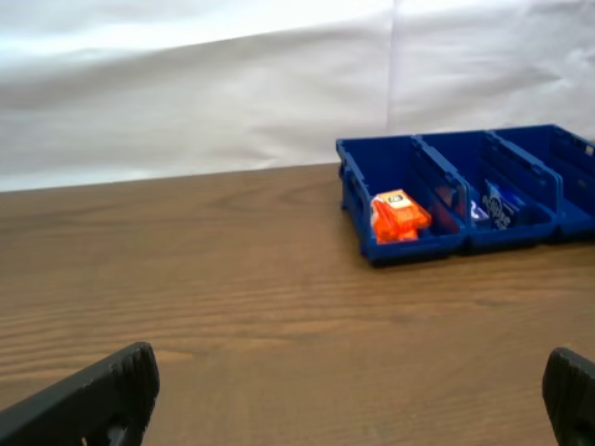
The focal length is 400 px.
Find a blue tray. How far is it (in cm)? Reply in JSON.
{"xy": [575, 183], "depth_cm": 48.0}
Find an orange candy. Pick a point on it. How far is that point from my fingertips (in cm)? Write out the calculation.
Where the fingertips would meet: pixel (343, 372), depth ≈ 9.6 cm
Orange candy: pixel (402, 217), depth ≈ 40.8 cm
Ahead = object depth − fingertip depth = 40.8 − 9.6 = 31.2 cm
Right of the fingertips ≈ 6.1 cm
Down from the fingertips ≈ -4.3 cm
Distance = √(ahead² + right² + down²) = √(31.2² + 6.1² + (-4.3)²) = 32.1 cm
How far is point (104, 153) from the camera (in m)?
0.551
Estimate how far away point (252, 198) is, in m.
0.530
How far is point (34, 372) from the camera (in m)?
0.297
